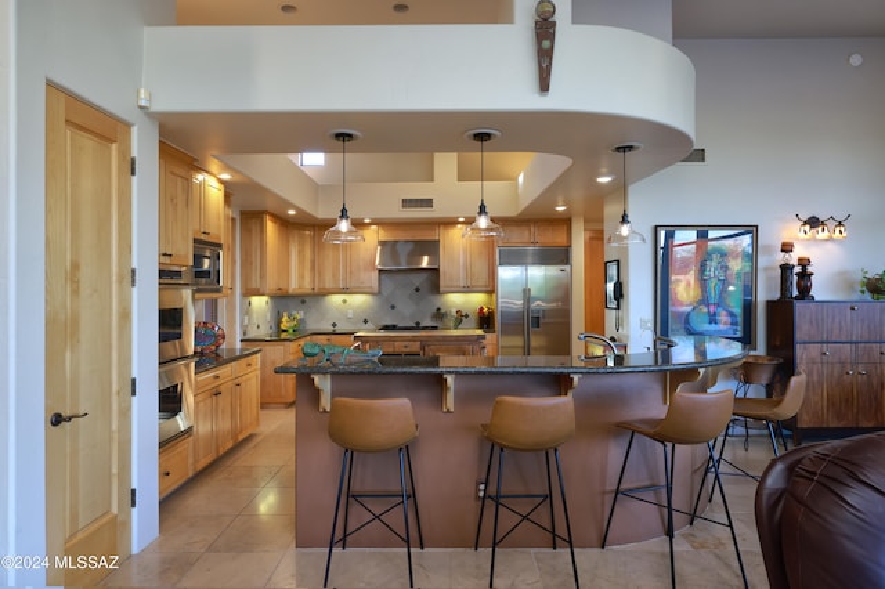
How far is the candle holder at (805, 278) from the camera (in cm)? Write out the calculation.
Edges: (804, 256), (804, 300)
Physical size ≈ 39.3 cm
Size in the image = 300 - 256 = 44 px
Focal length ≈ 480 px
Depth = focal length · physical size / size in the image = 480 · 39.3 / 44 = 428.7 cm
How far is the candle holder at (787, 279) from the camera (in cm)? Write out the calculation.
Edges: (786, 262), (786, 299)
Physical size ≈ 33.7 cm
Size in the image = 299 - 262 = 37 px
Depth = focal length · physical size / size in the image = 480 · 33.7 / 37 = 437.2 cm
